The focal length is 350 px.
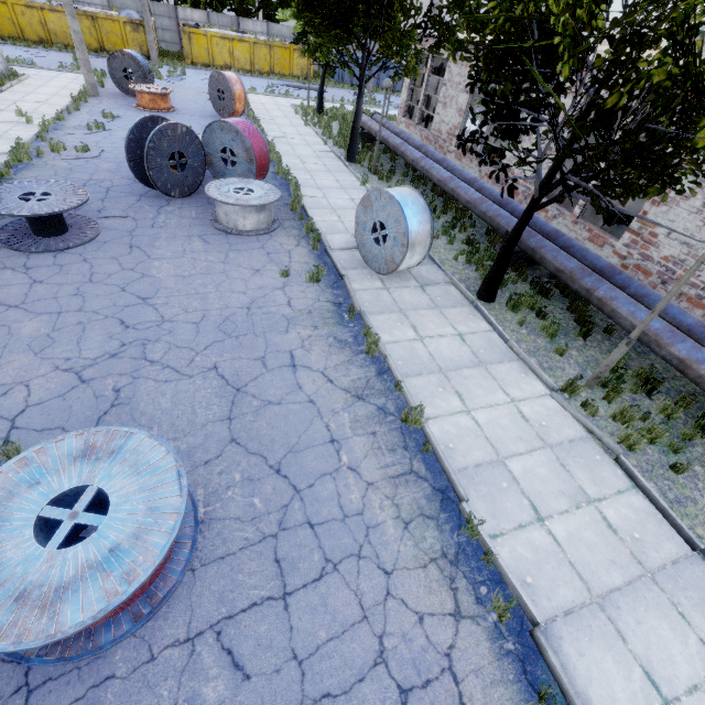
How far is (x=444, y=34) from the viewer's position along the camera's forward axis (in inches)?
535

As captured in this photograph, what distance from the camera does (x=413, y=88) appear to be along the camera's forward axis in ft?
69.2

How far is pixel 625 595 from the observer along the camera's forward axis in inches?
178

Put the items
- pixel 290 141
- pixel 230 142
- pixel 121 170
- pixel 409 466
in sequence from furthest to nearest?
pixel 290 141, pixel 121 170, pixel 230 142, pixel 409 466

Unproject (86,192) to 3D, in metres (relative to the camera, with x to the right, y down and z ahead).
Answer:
(-6.54, -3.94, 8.66)

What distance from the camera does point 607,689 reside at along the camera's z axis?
12.4 feet

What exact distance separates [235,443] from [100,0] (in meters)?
48.3

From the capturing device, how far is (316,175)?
48.4 ft

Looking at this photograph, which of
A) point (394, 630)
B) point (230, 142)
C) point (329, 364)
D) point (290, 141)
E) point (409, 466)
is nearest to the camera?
point (394, 630)

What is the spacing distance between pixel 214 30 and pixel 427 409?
4204 centimetres

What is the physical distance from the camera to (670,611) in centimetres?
445

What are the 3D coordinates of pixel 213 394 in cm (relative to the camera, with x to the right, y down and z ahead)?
(-232, 71, 588)

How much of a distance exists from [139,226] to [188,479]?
791 cm

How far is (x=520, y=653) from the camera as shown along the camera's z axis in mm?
3916

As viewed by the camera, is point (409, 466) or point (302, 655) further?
point (409, 466)

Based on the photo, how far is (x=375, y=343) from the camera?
723 cm

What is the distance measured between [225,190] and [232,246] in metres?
1.86

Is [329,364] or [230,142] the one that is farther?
[230,142]

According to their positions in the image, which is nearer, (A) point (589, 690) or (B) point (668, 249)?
(A) point (589, 690)

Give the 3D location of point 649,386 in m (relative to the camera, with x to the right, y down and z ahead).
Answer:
(6.15, 0.70, 7.30)

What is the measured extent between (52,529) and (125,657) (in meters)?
1.47

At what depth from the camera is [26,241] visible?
27.0ft

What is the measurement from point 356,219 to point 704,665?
9863 mm
